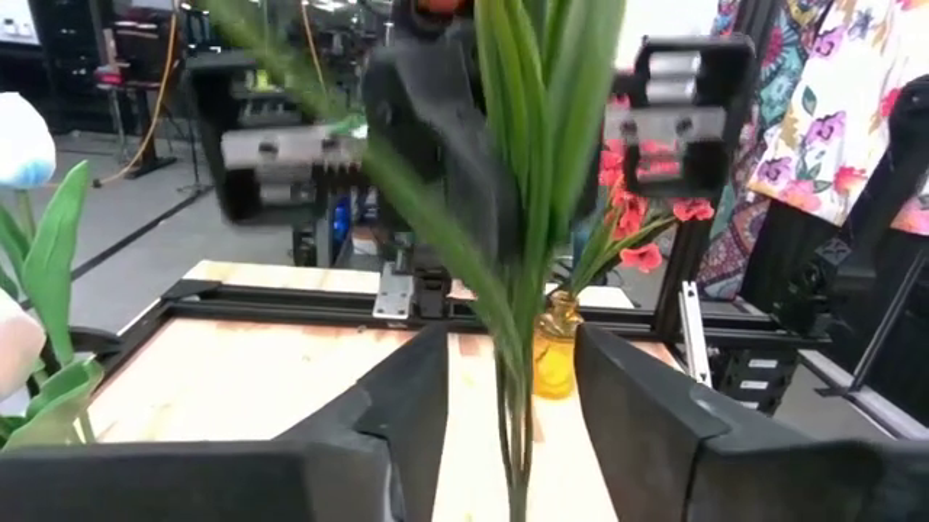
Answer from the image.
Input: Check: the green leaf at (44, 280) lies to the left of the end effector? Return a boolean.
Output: true
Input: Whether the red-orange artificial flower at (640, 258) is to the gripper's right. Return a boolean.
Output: true
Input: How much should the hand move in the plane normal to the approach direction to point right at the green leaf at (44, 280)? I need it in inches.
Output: 8.9 inches to the left, 1.2 inches down
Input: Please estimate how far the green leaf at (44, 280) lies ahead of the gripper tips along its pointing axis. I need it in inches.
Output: 4.7 inches
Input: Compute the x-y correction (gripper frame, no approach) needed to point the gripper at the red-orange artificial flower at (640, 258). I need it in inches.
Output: 6.1 inches to the right, 3.7 inches down
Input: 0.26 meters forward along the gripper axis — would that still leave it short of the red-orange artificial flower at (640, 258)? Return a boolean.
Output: true
